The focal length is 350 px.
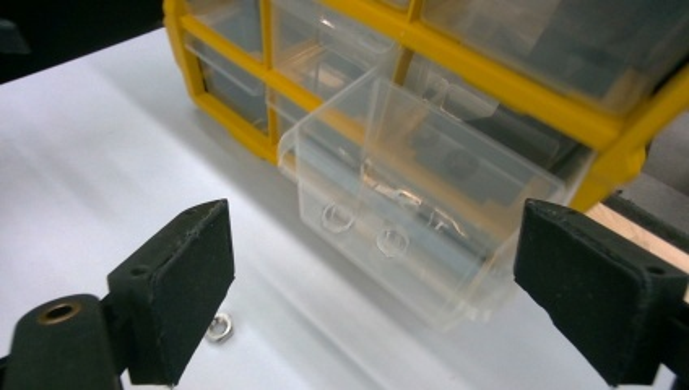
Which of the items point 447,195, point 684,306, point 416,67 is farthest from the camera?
point 447,195

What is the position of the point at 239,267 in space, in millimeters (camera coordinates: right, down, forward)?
(-96, 67, 327)

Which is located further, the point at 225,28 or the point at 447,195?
the point at 225,28

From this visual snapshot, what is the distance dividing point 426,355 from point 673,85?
0.249 meters

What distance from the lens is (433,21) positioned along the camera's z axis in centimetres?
19.3

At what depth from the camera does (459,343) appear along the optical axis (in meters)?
0.308

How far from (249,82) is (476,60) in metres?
0.216

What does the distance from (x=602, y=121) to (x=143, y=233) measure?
364 millimetres

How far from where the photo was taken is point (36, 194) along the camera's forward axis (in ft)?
1.140

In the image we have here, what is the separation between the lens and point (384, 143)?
246 mm

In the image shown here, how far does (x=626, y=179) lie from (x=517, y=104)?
6.1cm

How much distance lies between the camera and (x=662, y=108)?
14.0 cm

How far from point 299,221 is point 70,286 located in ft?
0.674

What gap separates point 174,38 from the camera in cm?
36.5

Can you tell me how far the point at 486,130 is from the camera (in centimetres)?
21.6

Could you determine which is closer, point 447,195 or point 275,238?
point 447,195

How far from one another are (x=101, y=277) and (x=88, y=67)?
1.032 ft

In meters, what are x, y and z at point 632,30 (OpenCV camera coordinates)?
(0.118, -0.067, 0.143)

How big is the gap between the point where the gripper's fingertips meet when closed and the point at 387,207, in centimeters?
3.6

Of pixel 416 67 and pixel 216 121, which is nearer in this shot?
pixel 416 67

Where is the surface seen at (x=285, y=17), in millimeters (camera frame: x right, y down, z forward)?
(-44, -134, 265)

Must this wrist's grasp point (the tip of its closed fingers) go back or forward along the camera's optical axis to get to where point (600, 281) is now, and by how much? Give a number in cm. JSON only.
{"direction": "back", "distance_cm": 4.2}

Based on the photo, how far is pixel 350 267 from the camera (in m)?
0.340

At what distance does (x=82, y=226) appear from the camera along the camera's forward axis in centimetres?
33.3

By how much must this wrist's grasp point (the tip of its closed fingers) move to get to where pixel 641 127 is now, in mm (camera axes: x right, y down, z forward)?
(117, -35, 36)

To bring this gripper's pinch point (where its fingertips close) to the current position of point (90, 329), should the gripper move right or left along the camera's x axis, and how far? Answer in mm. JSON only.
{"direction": "left", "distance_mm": 50}

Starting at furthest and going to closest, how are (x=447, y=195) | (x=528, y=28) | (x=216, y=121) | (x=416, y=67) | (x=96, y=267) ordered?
(x=216, y=121) > (x=96, y=267) > (x=447, y=195) > (x=416, y=67) > (x=528, y=28)
